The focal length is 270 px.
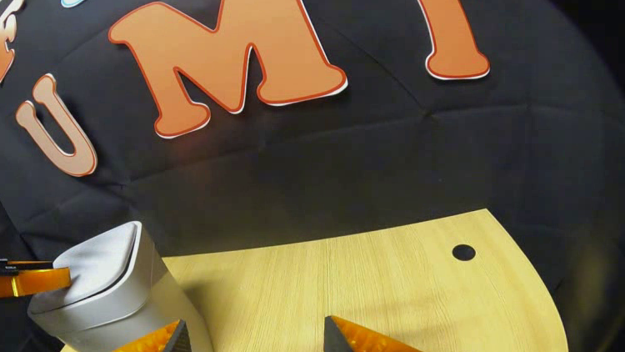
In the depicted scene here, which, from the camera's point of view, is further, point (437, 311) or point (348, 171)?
point (348, 171)

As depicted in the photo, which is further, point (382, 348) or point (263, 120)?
point (263, 120)

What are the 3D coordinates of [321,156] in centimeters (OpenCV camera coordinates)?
(1.9, -4.6, 55.6)

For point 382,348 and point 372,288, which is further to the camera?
point 372,288

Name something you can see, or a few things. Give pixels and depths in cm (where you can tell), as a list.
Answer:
- tabletop (378, 296): 46.7 cm
- bin (128, 304)

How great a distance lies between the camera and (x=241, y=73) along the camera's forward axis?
1.489 feet

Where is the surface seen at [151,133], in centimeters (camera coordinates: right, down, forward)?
(-33.6, -11.6, 49.8)

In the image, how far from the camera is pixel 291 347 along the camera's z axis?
0.380m

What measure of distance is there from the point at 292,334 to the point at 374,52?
0.596m

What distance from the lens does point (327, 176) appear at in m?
0.583

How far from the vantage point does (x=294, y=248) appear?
663 mm

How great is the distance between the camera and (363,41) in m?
0.430

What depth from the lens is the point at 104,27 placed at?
35.2cm

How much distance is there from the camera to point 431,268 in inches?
20.21

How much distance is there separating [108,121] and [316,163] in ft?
1.575

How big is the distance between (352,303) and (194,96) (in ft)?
1.793

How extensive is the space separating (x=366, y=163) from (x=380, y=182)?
6.5cm

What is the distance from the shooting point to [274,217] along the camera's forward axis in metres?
0.627
